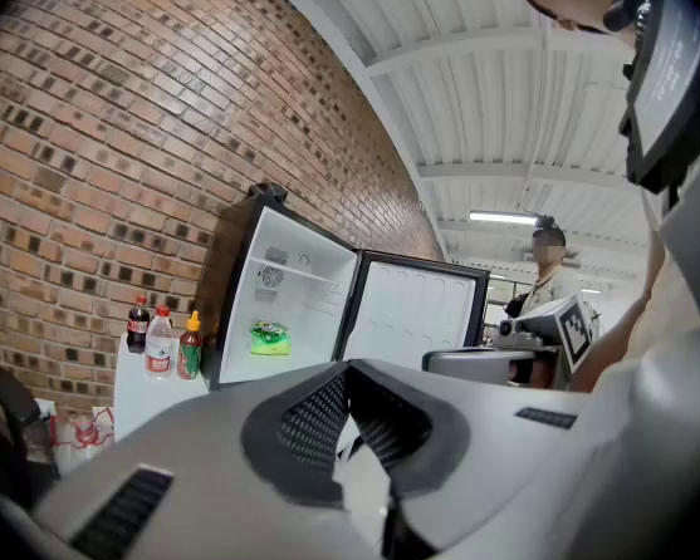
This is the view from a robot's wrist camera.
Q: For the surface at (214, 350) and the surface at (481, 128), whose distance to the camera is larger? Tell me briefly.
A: My answer is the surface at (481, 128).
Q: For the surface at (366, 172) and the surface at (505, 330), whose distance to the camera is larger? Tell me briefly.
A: My answer is the surface at (366, 172).
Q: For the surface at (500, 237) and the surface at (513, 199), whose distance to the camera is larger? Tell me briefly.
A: My answer is the surface at (500, 237).
